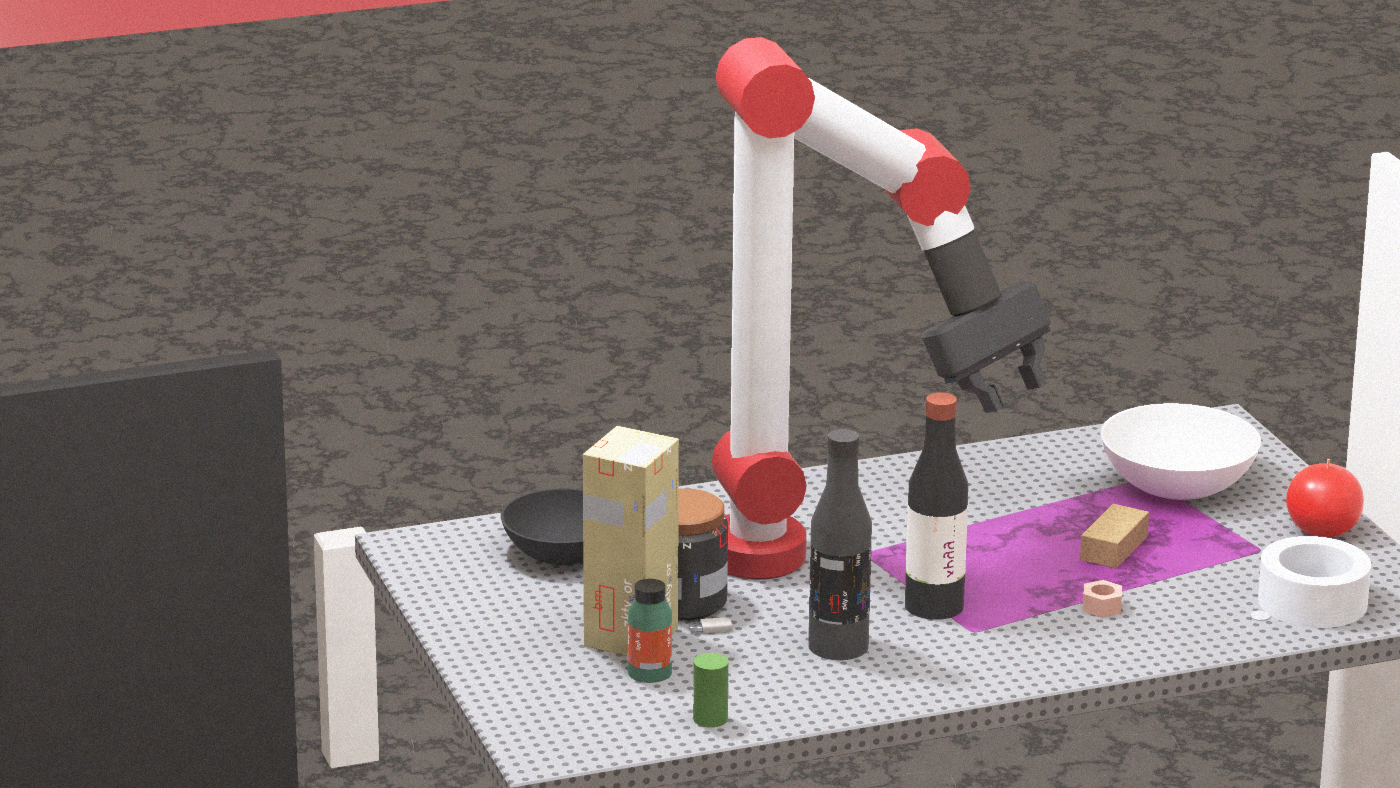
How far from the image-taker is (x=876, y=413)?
6.65m

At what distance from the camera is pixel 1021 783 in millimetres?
5526

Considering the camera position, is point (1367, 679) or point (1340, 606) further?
point (1367, 679)

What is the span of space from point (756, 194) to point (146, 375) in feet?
4.73

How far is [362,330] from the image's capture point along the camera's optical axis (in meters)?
6.95

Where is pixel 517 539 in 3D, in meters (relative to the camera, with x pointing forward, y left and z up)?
(4.076, 0.188, -0.150)

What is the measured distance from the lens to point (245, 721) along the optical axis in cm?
537.8

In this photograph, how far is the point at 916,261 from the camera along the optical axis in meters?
7.26

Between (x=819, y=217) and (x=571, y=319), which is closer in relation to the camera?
(x=571, y=319)

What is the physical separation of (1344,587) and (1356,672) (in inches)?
26.71

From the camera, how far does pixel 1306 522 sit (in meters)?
4.15

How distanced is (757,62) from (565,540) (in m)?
0.59

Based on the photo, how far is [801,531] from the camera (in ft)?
13.45

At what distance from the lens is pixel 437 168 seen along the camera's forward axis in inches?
302.00

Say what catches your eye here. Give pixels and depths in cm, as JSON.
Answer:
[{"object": "bottle", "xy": [840, 557], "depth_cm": 387.2}]

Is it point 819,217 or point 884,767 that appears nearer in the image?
point 884,767

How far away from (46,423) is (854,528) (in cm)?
159.1

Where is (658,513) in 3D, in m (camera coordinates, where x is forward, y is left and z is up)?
(3.877, 0.041, -0.117)
